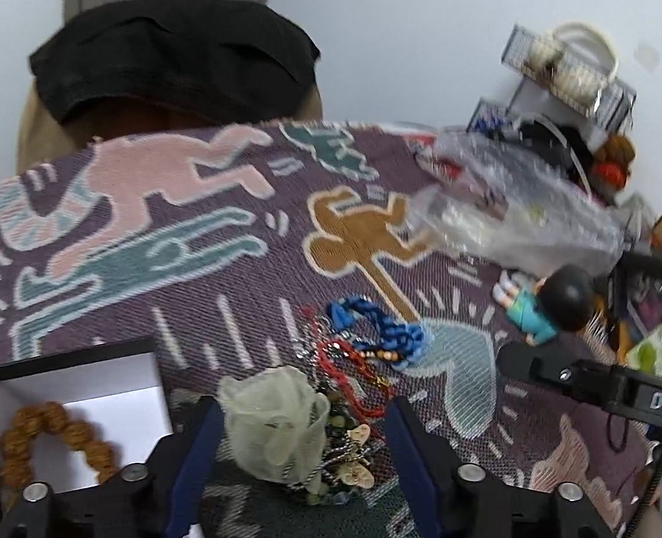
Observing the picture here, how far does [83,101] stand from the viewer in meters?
0.356

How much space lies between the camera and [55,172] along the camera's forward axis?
269 millimetres

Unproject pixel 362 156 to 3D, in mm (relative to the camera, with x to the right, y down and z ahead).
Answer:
(43, -149, 453)

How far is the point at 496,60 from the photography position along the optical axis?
2.304 feet

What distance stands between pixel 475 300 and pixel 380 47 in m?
0.964

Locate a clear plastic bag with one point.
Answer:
[518, 214]

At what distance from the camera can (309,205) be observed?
1.169 ft

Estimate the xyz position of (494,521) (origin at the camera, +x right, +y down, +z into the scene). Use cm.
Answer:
(3.6, 5.1, 5.5)

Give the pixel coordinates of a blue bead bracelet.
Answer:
(379, 330)

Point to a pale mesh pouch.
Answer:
(275, 428)

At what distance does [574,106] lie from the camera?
51.6cm

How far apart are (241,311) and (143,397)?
93 millimetres

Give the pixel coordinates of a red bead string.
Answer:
(344, 370)

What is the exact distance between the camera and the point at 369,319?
0.911 feet

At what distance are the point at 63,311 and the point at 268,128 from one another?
0.315 meters

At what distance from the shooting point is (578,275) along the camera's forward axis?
0.276 m

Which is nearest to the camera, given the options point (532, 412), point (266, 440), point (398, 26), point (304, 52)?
point (266, 440)

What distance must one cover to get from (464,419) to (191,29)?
61.9cm

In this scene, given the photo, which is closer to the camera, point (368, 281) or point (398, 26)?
point (368, 281)

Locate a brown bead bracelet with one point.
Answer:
(61,434)

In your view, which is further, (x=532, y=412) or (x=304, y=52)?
(x=304, y=52)

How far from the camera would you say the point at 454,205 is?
37.9 centimetres
